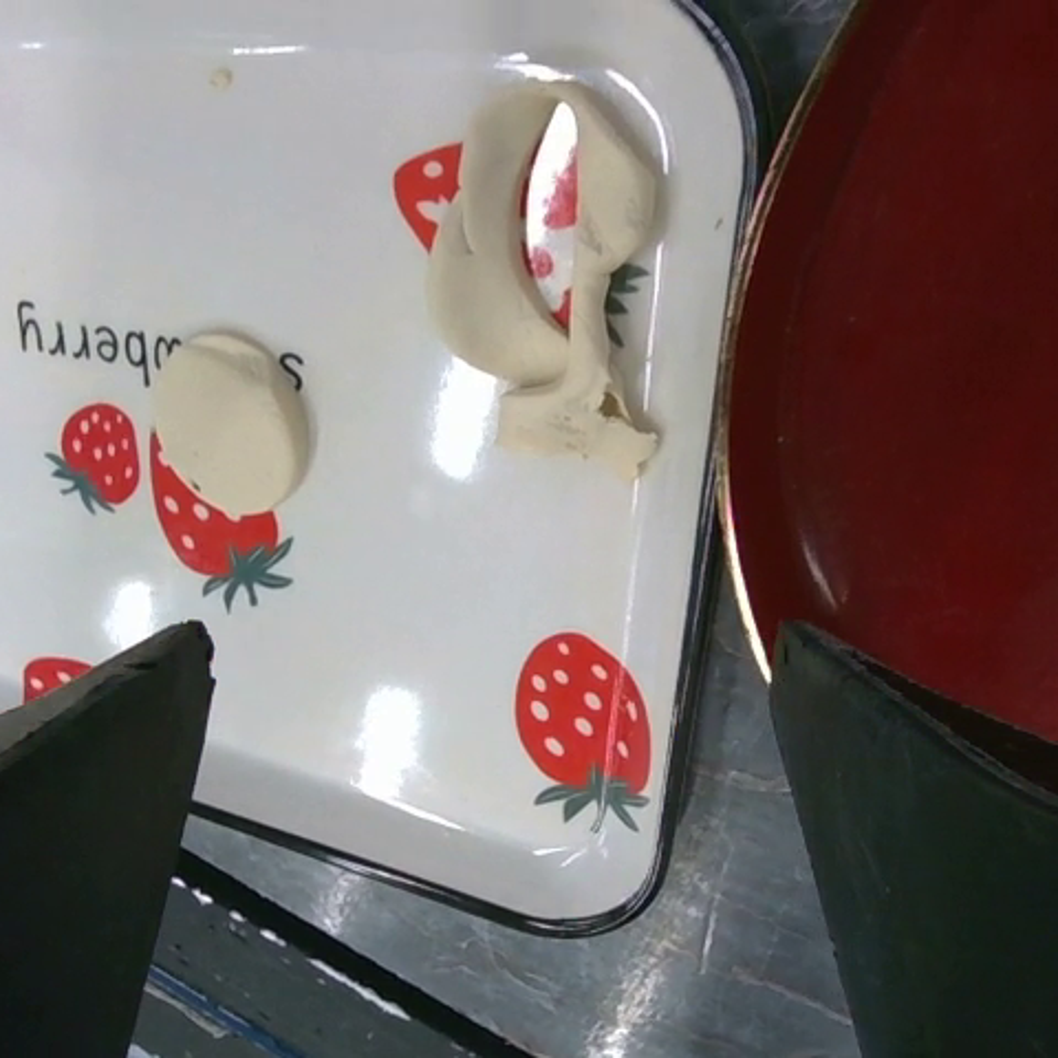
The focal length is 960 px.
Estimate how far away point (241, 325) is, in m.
0.272
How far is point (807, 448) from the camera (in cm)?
22.5
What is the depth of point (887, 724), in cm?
10.4
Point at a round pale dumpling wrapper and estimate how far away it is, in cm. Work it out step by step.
Location: (225, 402)
Edges: (180, 349), (282, 501)
Size in the image = sqrt((282 - 180)^2 + (501 - 349)^2) = 183 px
Physical size ≈ 5.3 cm
Distance = focal length * physical size / size in the image = 960 * 5.3 / 183 = 27.8 cm
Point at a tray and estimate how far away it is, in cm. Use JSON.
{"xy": [135, 175], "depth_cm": 26.7}
